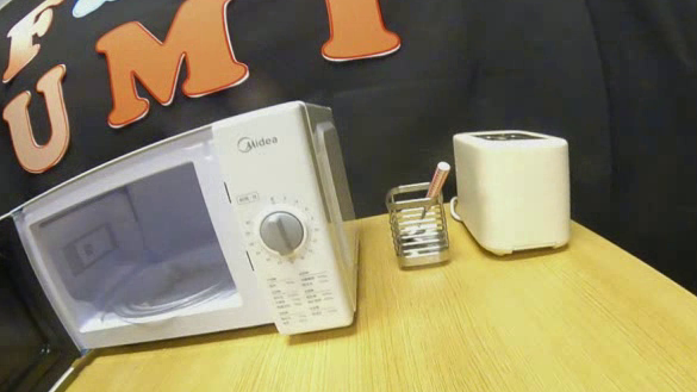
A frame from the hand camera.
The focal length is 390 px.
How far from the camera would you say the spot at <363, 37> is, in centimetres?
72.1 centimetres
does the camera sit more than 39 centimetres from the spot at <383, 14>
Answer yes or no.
yes
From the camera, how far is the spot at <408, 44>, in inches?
28.4 inches
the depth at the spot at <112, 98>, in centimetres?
74.5 centimetres
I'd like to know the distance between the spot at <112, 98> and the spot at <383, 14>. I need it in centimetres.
62.1 centimetres
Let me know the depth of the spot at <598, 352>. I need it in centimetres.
22.5 centimetres
